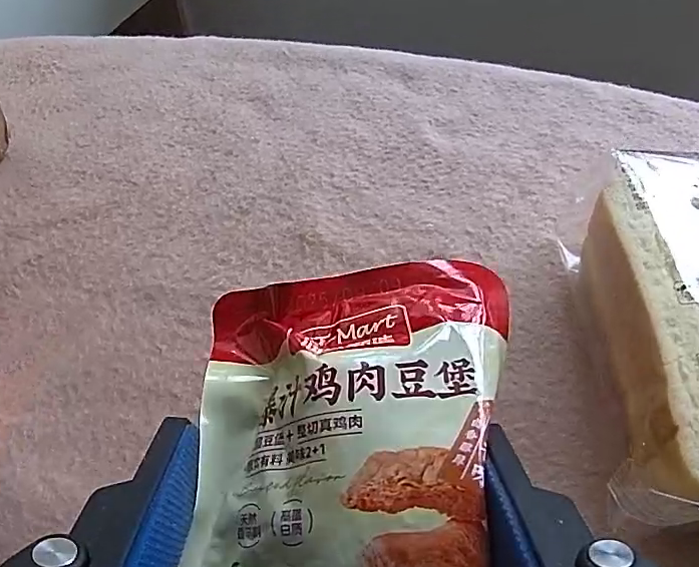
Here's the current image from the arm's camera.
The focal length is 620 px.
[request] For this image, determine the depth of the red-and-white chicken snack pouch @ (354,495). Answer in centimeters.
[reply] 10.3
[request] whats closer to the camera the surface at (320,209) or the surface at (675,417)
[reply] surface at (675,417)
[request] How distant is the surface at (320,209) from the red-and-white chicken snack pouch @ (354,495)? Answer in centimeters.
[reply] 12.9
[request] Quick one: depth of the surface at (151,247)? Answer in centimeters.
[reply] 20.9
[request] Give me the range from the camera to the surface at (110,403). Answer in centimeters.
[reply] 16.9
